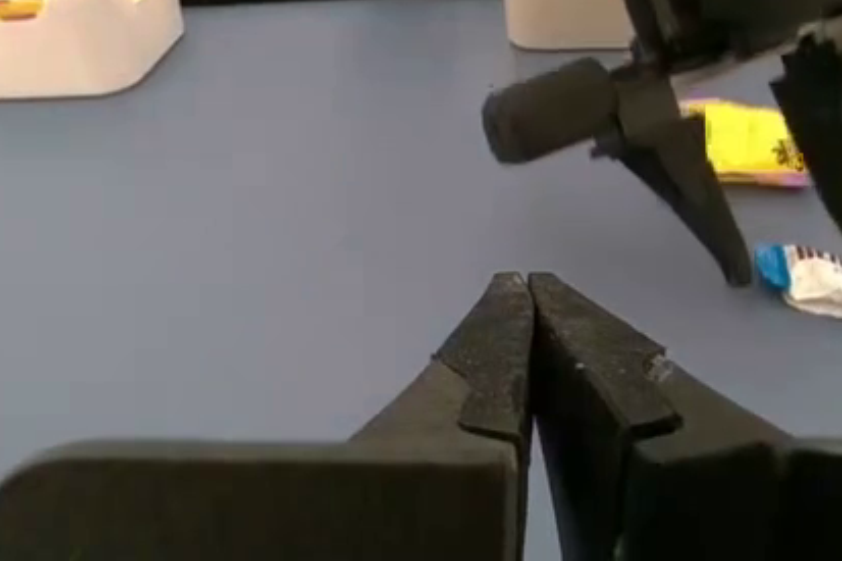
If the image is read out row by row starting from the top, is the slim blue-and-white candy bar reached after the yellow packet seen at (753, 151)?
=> yes
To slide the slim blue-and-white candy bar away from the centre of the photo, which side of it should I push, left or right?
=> left
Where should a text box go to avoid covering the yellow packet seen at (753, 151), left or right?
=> left
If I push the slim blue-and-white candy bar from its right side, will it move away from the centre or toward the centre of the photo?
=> toward the centre
